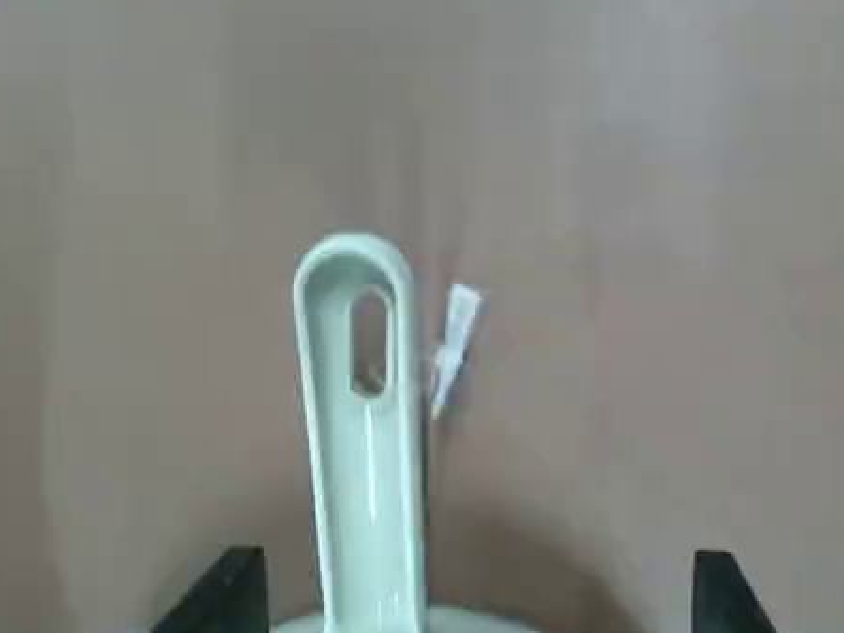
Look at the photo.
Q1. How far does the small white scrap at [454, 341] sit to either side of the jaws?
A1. Left 0.8 inches

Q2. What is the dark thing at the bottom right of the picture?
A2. A gripper fingertip

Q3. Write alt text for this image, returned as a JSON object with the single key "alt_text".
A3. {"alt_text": "Blurry view from a gripper camera of a pale green plastic handle with a slot in it, next to a small white scrap on a brownish surface."}

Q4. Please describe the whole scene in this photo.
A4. A pale green plastic handle with an elongated hole near its rounded end stands out against a plain brownish surface, with a small white piece, possibly a tag or scrap, just to its right. The handle joins a pale rounded part cut off by the bottom edge. Dark gripper tips show in the lower left and lower right, and the picture is rather blurry.

